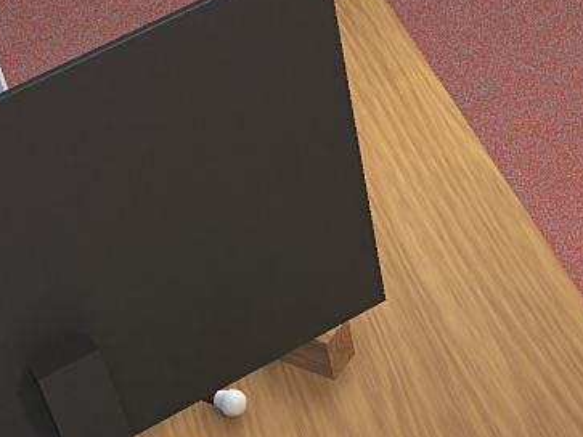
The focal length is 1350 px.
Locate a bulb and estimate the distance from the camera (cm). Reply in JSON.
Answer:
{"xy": [228, 402], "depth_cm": 134.4}

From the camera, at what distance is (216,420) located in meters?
1.36

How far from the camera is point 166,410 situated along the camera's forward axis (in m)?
1.17

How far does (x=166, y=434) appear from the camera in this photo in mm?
1357

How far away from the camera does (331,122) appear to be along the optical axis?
1103mm

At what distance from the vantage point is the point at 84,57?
3.132 ft

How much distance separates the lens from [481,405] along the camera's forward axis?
132.0cm

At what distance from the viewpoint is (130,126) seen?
3.288 ft

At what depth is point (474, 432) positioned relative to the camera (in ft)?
4.25

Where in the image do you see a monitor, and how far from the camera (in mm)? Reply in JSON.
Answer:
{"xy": [15, 317], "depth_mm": 1035}
